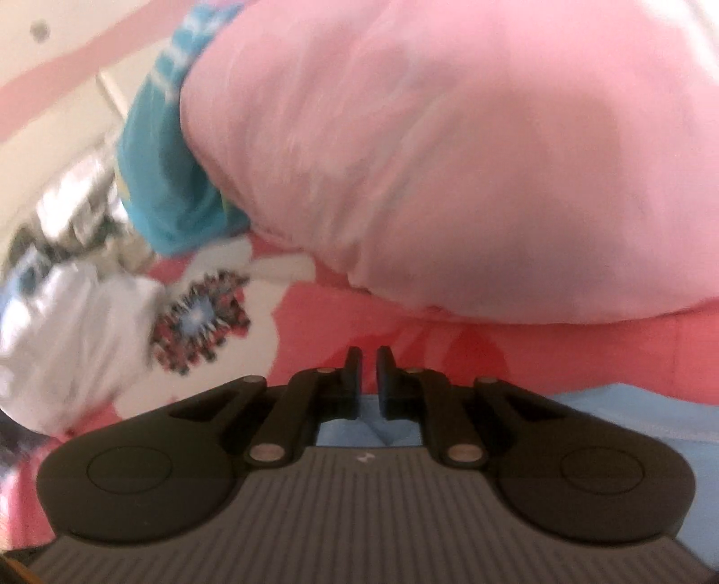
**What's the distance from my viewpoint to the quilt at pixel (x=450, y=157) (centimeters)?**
12.1

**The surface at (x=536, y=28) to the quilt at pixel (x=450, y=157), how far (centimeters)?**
6.7

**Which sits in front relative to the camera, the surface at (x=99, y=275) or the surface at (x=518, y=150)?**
surface at (x=518, y=150)

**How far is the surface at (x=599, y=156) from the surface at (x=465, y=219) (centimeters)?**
6.0

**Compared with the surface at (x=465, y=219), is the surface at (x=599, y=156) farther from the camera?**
No.

